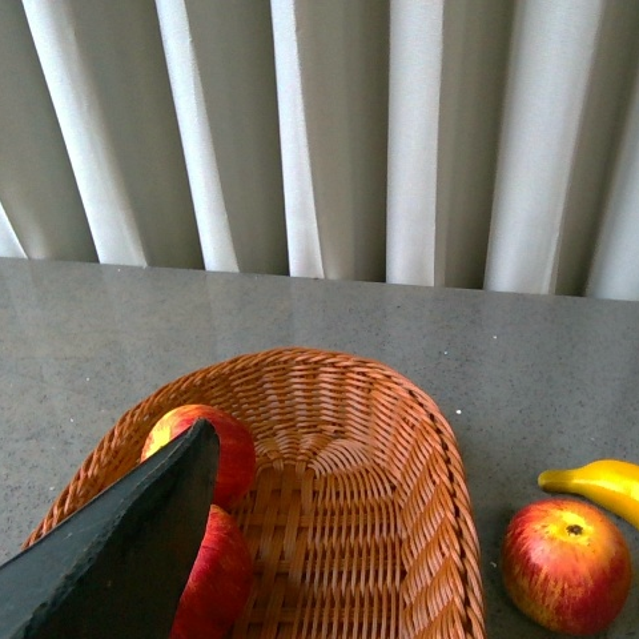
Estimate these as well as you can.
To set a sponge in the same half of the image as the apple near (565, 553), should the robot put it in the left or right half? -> Right.
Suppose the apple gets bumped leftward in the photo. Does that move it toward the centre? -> Yes.
